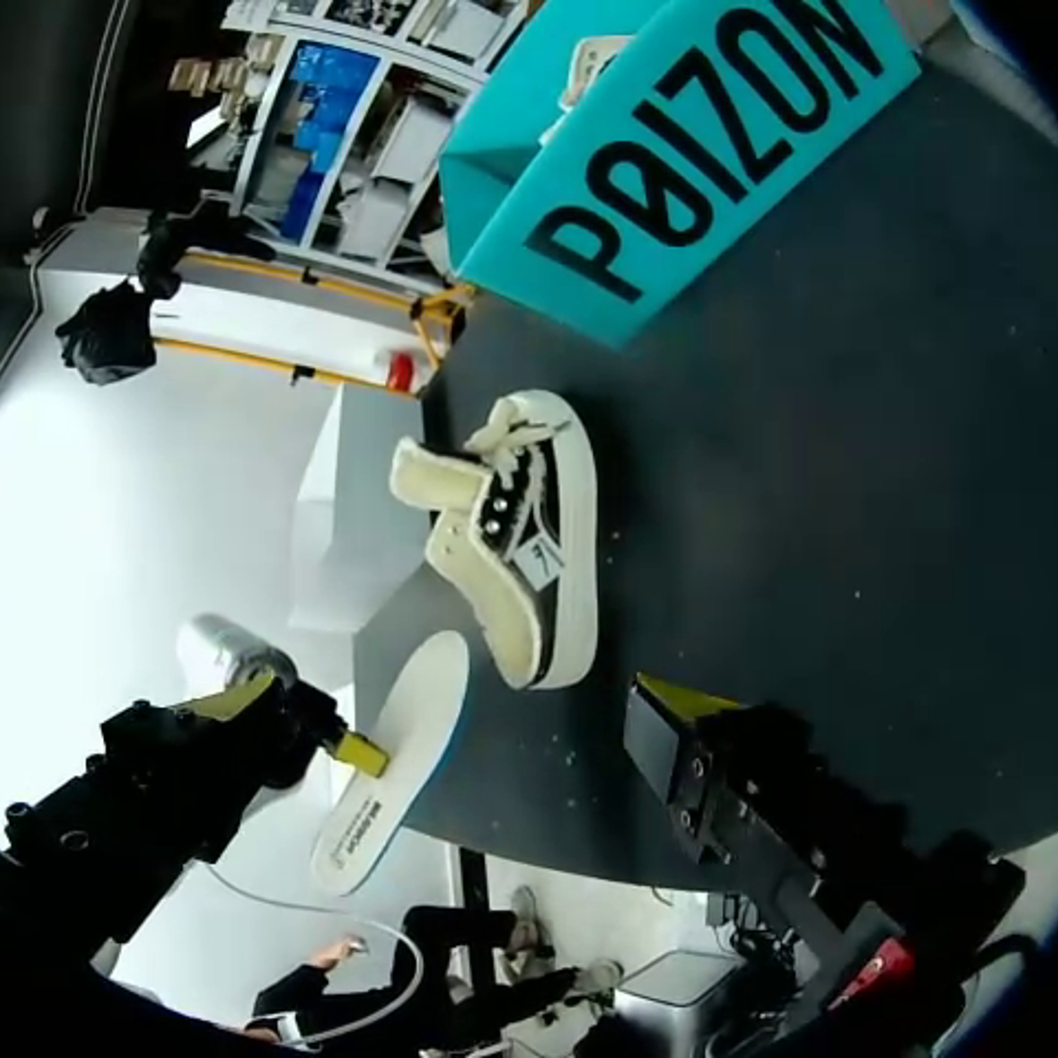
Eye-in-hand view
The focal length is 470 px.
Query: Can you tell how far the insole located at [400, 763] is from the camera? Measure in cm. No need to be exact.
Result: Around 32 centimeters.
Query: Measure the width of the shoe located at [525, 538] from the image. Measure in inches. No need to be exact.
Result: Around 5 inches.
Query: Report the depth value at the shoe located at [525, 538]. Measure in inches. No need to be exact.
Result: Around 13 inches.
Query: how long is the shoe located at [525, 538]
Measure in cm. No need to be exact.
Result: Around 21 centimeters.
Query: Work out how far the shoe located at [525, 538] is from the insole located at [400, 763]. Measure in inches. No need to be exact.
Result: Around 8 inches.
